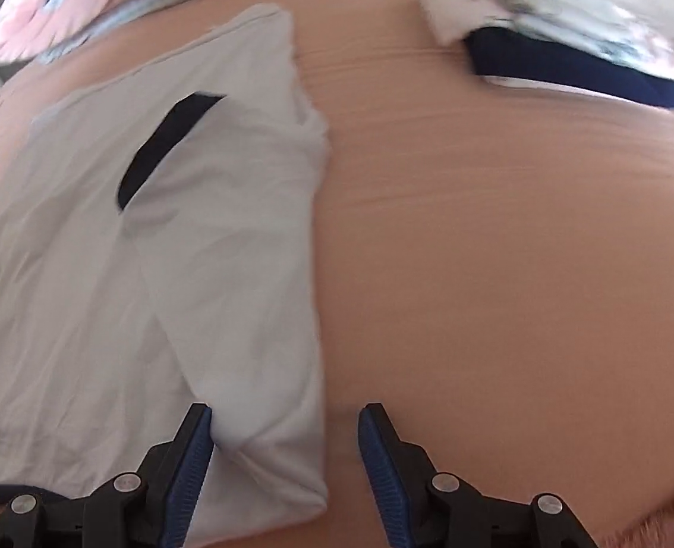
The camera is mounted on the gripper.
Out of the point at (31, 85) and the point at (247, 297), closest to the camera is the point at (247, 297).
From where the picture was taken, the point at (2, 442) is about 13 centimetres away.
The estimated depth of the point at (448, 459) from the camera is 12 centimetres.
The distance from the camera to the point at (472, 416) is 12 centimetres.
The depth at the point at (169, 53) is 37 centimetres.
The vector from the point at (169, 53) to the point at (247, 297) has a length of 40 centimetres.
